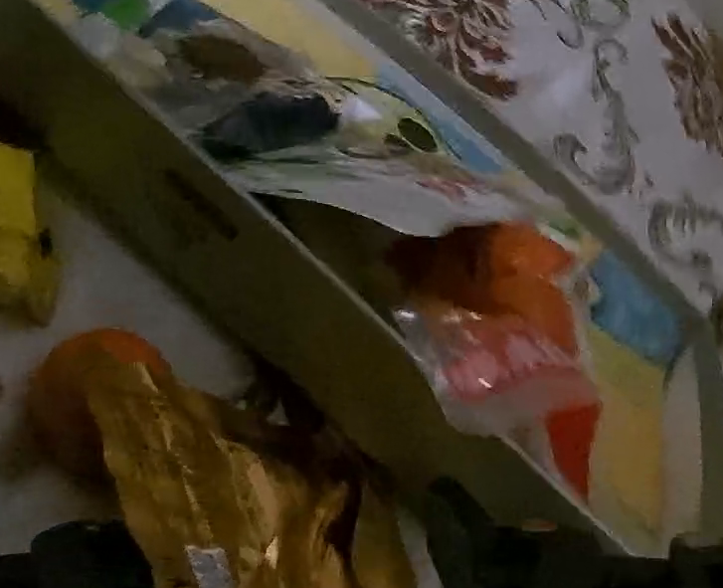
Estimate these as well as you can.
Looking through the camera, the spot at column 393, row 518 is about 0.182 metres away.
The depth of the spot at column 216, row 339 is 0.197 metres.
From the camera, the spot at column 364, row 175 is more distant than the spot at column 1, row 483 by 0.088 metres.
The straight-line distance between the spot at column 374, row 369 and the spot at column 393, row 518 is 0.040 metres.
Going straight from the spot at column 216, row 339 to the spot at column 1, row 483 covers 0.075 metres.
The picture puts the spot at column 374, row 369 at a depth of 0.175 metres.
